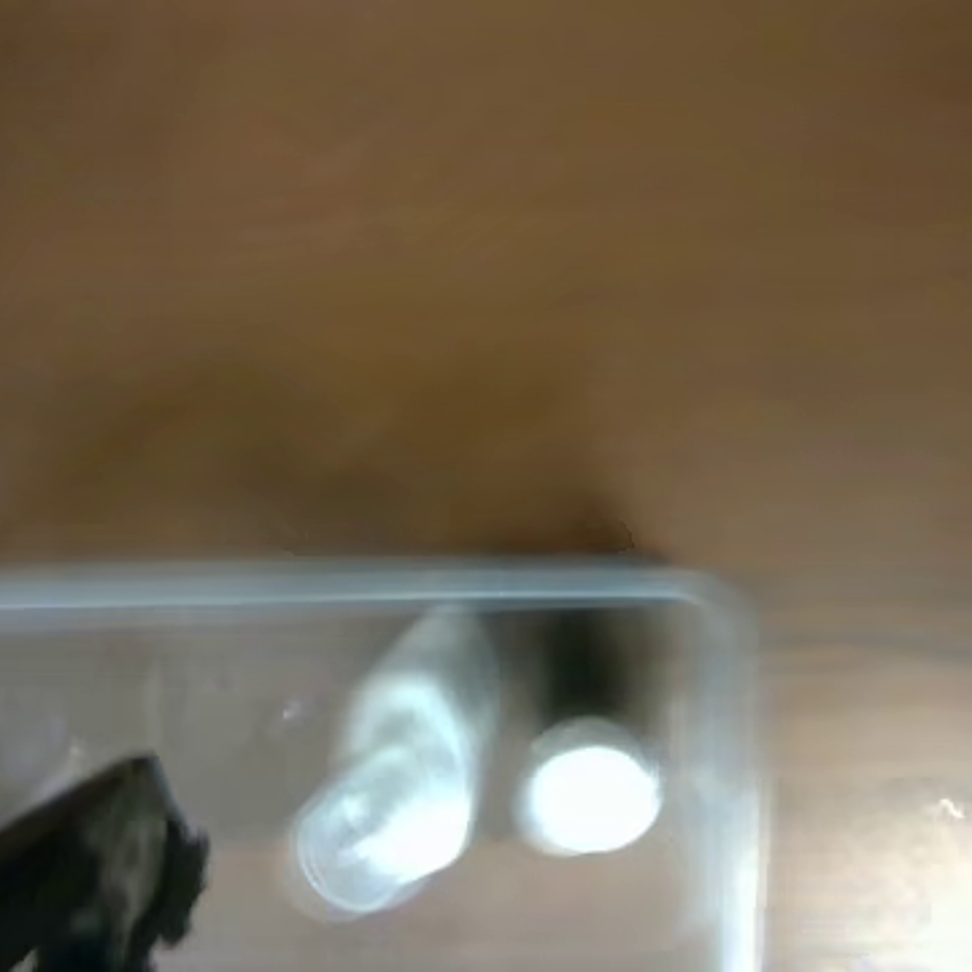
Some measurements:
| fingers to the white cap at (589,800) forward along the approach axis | 10.7 centimetres. |
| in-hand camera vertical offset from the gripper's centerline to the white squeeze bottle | Down by 9.7 centimetres. |
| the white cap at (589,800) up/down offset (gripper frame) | Down by 10.4 centimetres. |
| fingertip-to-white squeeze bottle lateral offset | Left by 5.0 centimetres. |
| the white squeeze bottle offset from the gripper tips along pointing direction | 8.8 centimetres. |
